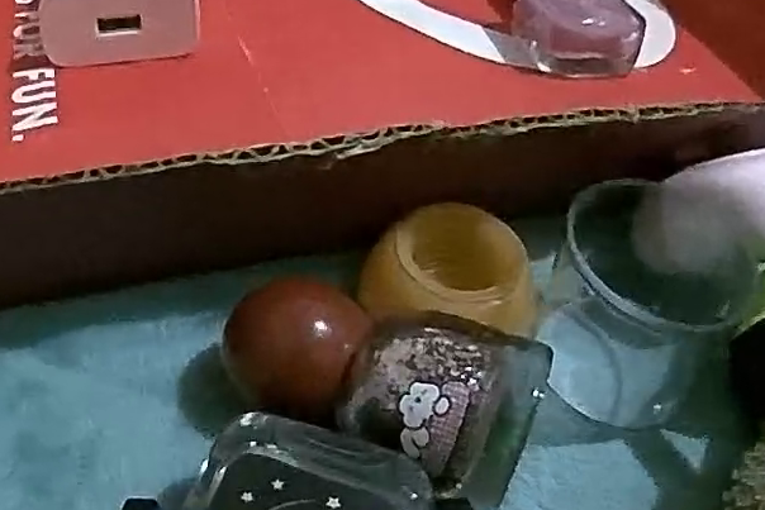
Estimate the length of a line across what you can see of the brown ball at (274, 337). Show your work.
Actual span ≈ 2.2 cm
Edges: (229, 317), (347, 369)
Apparent span = √((347 - 229)² + (369 - 317)²) = 129 px
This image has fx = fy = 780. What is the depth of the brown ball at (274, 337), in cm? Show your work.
Distance = focal length × actual span / apparent span = 780 × 2.2 / 129 = 13.3 cm
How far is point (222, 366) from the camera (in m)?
0.149
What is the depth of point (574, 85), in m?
0.218
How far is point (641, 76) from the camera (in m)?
0.226
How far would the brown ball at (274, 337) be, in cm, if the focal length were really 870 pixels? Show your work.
Distance = focal length × actual span / apparent span = 870 × 2.2 / 129 = 14.8 cm
